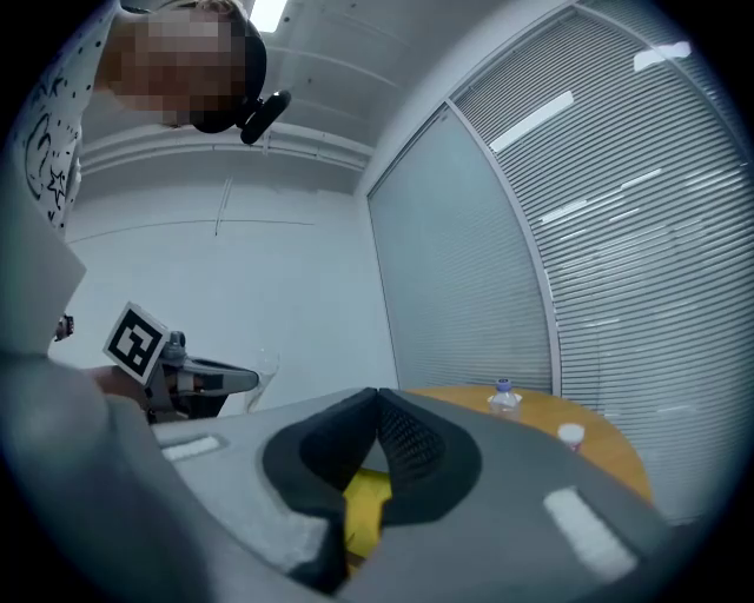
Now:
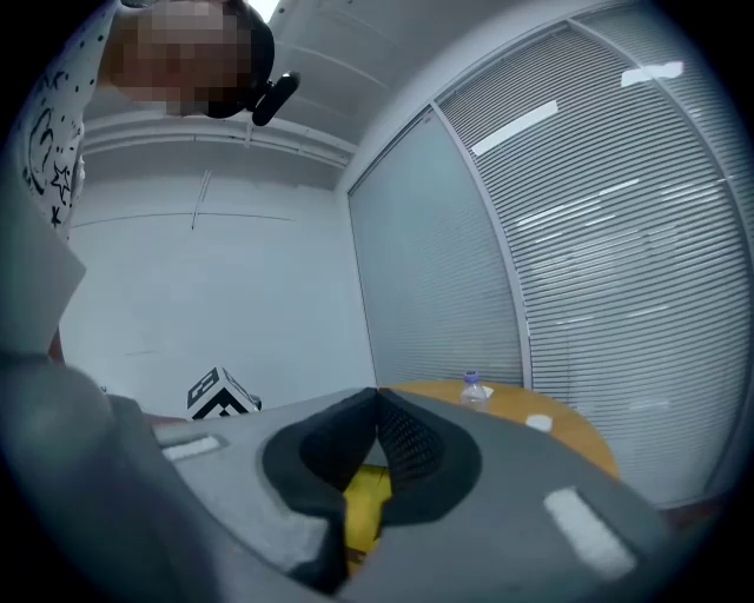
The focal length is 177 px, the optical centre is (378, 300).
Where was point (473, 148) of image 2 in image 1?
[492, 145]
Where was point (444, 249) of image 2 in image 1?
[469, 249]
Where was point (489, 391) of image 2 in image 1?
[518, 398]
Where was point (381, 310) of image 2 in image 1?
[403, 313]
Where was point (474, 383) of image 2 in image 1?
[506, 391]
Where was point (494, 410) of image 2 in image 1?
[522, 418]
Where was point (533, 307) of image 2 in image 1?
[562, 310]
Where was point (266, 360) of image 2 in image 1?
[289, 363]
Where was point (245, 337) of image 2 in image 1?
[269, 339]
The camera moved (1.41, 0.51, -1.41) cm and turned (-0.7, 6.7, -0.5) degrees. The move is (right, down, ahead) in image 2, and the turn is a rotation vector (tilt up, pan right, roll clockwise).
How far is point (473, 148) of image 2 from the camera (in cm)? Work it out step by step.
Match in image 1: (492, 145)
Lens distortion: too large to triangulate
Estimated depth ≈ 69.2 cm
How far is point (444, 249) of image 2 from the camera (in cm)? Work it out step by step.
Match in image 1: (469, 249)
Lens distortion: too large to triangulate
Estimated depth ≈ 89.5 cm
